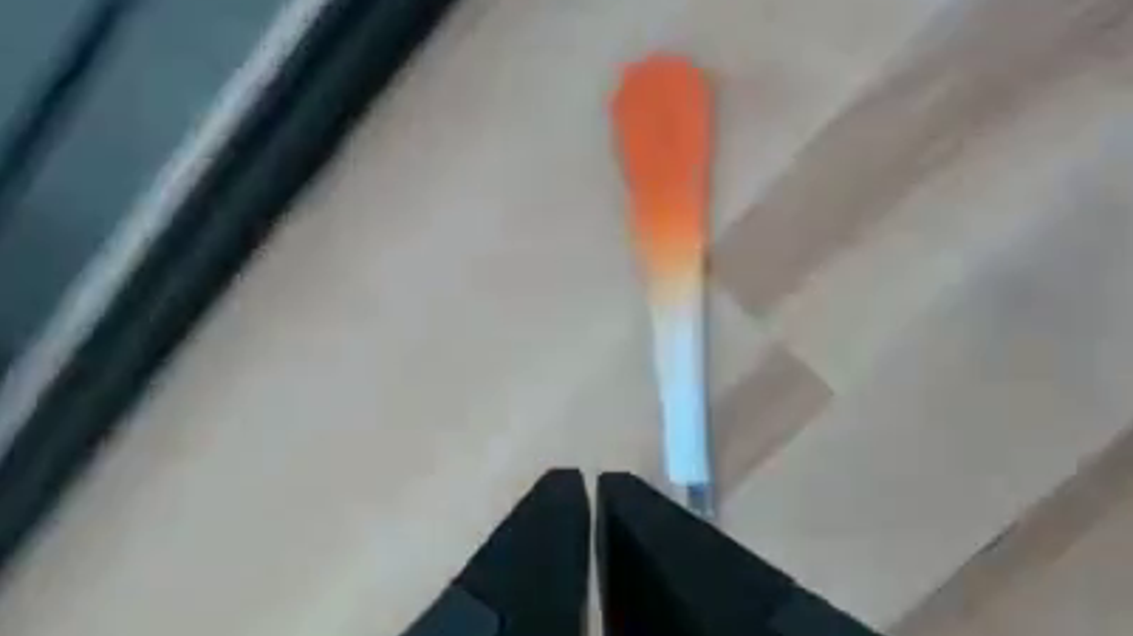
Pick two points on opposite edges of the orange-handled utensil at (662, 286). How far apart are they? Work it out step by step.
Actual size ≈ 10.0 cm
Edge pixels: (662, 55), (662, 462)
Apparent size = 462 − 55 = 407 px
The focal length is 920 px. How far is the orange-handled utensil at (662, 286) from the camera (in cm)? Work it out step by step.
Depth = focal length × actual size ÷ apparent size = 920 × 10.0 ÷ 407 = 22.6 cm
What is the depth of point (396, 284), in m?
0.25
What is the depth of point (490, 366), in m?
0.24
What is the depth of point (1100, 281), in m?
0.19
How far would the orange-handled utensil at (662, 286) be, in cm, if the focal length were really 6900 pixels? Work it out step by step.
Depth = focal length × actual size ÷ apparent size = 6900 × 10.0 ÷ 407 = 169.5 cm
